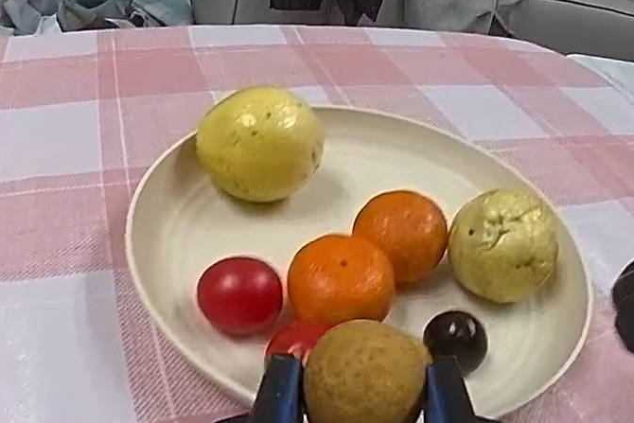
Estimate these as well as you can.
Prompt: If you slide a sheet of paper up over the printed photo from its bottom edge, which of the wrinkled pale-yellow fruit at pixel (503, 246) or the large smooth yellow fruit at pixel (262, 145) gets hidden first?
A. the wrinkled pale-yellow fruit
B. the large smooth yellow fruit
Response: A.

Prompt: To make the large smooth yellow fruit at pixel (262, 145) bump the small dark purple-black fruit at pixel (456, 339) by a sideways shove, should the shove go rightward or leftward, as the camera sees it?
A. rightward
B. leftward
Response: A.

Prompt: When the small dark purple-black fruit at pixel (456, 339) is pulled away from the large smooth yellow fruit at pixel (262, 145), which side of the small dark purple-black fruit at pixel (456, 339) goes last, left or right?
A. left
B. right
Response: A.

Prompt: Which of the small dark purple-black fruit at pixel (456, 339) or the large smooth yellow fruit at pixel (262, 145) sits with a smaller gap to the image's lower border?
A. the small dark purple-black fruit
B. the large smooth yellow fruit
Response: A.

